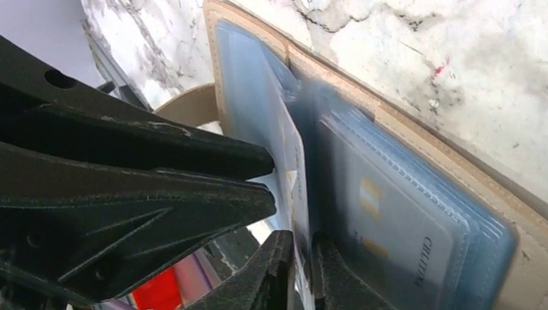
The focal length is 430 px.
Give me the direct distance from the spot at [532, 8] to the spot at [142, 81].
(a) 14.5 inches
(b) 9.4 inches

(a) 14.5 inches

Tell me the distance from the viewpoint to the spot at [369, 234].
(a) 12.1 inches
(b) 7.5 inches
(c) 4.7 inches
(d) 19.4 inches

(c) 4.7 inches

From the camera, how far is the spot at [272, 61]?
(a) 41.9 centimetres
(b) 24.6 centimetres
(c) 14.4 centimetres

(c) 14.4 centimetres

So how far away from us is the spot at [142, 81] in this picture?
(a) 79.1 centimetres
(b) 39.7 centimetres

(b) 39.7 centimetres

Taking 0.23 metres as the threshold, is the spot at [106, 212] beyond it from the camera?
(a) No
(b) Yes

(a) No

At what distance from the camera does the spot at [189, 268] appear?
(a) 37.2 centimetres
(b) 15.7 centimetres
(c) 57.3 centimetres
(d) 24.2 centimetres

(c) 57.3 centimetres

